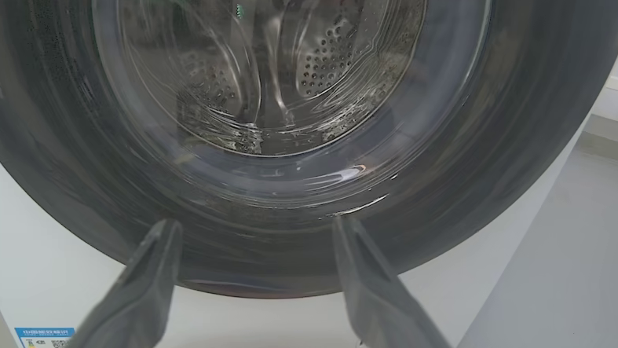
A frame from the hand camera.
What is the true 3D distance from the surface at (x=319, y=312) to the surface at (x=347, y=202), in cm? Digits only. 18.0
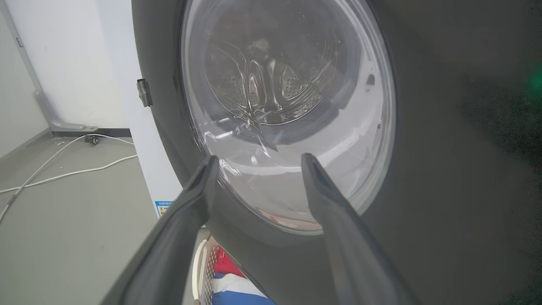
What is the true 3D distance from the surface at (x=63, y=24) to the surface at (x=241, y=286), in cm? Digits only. 113.1
